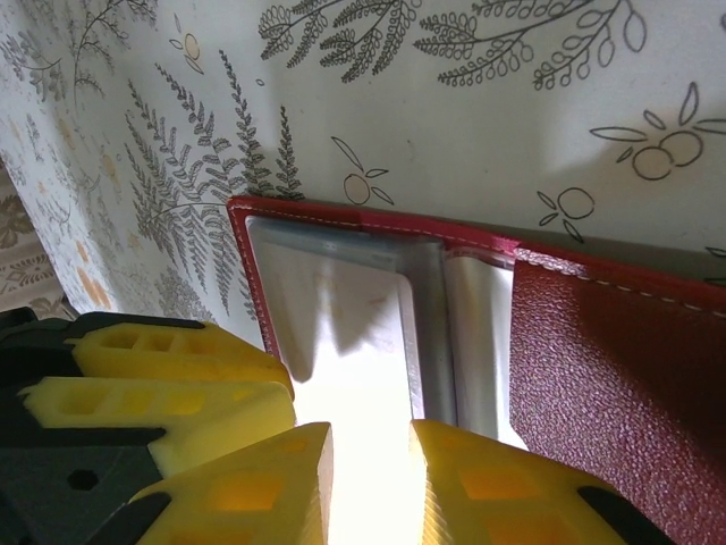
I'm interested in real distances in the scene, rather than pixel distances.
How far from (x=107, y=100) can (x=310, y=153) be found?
0.447ft

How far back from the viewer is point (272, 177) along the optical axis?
0.432 feet

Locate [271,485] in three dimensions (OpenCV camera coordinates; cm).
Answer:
(-1.5, 3.3, 6.9)

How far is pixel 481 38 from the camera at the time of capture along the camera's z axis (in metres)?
0.07

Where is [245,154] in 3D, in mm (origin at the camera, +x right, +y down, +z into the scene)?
(-37, -36, 137)

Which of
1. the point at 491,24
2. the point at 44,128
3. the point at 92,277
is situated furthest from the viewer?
the point at 92,277

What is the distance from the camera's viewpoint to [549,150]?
0.07m

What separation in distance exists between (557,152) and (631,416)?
0.154ft

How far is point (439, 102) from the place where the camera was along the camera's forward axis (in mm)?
84

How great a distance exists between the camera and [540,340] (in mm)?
83

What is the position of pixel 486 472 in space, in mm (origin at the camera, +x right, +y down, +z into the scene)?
(19, 32, 70)

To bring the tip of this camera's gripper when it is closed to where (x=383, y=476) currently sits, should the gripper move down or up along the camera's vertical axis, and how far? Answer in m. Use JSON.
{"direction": "down", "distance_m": 0.027}

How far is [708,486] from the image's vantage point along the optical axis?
0.07 meters

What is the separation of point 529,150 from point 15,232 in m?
0.64

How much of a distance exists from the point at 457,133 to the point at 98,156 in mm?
223

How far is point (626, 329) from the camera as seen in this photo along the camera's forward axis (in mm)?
71

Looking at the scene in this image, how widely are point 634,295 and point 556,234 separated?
0.055 ft

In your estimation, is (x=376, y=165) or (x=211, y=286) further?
(x=211, y=286)

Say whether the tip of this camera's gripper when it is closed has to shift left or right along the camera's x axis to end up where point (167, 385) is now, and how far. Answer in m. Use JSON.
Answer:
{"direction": "left", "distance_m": 0.054}

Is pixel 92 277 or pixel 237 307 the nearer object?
pixel 237 307

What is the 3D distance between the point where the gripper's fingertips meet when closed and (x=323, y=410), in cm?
5.3

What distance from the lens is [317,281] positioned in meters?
0.12

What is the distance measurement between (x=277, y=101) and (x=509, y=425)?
98 millimetres

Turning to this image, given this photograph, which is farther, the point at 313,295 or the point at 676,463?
the point at 313,295

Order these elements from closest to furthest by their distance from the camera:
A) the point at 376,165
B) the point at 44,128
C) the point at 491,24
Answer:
the point at 491,24
the point at 376,165
the point at 44,128

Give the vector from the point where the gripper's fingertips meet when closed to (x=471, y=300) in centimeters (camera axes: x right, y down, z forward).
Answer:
(2.1, -3.0, 0.0)

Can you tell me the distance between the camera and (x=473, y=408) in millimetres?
105
